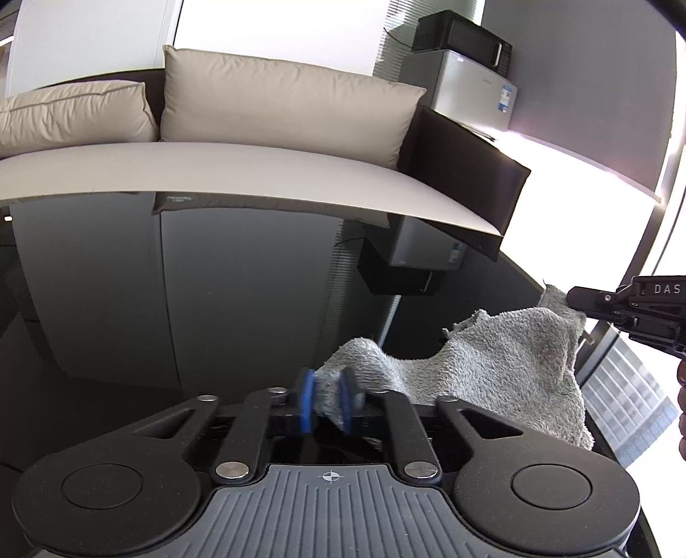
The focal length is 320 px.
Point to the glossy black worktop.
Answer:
[215, 301]

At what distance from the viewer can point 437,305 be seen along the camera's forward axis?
10.89 inches

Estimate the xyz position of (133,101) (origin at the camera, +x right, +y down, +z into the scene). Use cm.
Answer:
(-60.4, -61.9, 71.0)

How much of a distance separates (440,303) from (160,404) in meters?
0.239

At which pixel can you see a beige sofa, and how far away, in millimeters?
(266, 159), 773 millimeters

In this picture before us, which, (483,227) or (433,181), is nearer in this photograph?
(483,227)

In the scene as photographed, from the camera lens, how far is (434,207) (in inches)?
28.88

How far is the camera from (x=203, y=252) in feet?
0.910

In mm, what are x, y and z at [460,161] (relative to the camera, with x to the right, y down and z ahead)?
(437, -460, 921)

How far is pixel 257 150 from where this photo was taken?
0.865 meters

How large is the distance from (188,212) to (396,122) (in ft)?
3.214

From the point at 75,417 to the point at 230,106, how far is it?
1.051m

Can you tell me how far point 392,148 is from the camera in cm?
109.7

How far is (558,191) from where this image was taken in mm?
1056

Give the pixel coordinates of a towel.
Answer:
[506, 369]

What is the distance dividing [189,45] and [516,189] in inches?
53.62

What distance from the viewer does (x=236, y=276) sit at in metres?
0.254

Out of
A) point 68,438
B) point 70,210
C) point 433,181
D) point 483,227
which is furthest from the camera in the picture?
point 433,181

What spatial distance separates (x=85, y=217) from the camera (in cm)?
29.9

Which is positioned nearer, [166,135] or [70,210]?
[70,210]
